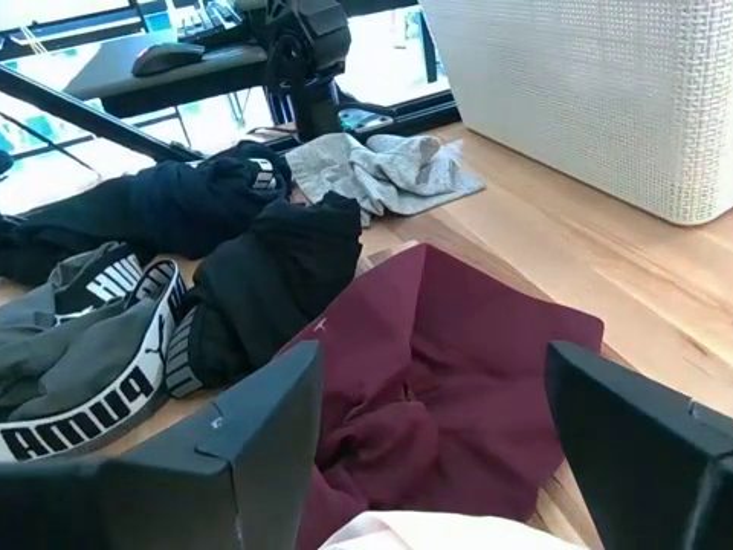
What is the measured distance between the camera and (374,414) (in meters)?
0.221

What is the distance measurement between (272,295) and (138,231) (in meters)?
0.200

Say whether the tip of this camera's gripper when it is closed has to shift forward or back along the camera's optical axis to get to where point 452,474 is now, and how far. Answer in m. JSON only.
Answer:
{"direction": "forward", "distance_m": 0.114}

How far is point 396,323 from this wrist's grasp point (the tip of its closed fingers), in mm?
143

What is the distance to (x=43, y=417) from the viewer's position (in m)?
0.272

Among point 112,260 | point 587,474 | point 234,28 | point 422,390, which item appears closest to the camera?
point 587,474

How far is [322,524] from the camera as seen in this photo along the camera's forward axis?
0.190m

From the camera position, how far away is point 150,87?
2.893 ft

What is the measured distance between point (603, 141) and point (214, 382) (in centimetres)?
34.0

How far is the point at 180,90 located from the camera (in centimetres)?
89.8

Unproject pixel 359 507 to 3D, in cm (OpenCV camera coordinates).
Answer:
(-0.2, 9.3, 19.7)

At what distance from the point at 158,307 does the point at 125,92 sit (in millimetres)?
705

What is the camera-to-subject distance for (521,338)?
0.267 m

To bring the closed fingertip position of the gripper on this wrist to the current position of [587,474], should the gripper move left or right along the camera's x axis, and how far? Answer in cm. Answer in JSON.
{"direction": "right", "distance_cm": 2.2}

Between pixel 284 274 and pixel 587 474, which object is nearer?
pixel 587 474

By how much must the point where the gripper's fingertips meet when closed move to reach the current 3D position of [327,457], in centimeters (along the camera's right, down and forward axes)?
(-3.4, 6.0, 10.8)

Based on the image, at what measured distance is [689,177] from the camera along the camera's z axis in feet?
1.088

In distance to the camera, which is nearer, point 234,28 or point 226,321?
point 226,321

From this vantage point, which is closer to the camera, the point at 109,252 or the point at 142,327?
the point at 142,327

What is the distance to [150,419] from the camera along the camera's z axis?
31.1 centimetres

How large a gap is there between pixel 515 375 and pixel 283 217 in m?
0.193

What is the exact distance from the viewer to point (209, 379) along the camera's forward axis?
309mm

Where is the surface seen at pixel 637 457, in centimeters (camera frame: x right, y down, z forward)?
(4.1, 2.7, 7.1)

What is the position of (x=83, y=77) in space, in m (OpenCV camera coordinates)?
(-0.541, -0.379, 0.978)

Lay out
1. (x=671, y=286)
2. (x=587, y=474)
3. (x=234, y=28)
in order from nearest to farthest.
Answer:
(x=587, y=474), (x=671, y=286), (x=234, y=28)

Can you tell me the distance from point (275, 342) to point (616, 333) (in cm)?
21.0

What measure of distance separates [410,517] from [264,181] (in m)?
0.338
